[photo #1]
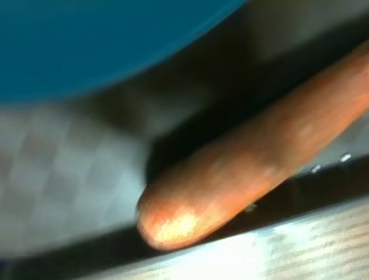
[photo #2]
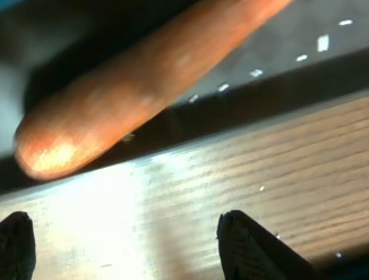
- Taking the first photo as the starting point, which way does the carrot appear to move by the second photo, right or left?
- Left.
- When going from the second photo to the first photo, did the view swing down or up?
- Up.
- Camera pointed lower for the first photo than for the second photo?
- No.
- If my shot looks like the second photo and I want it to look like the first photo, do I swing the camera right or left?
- Left.
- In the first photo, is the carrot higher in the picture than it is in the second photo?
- No.
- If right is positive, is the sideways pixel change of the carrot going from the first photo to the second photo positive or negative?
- Negative.
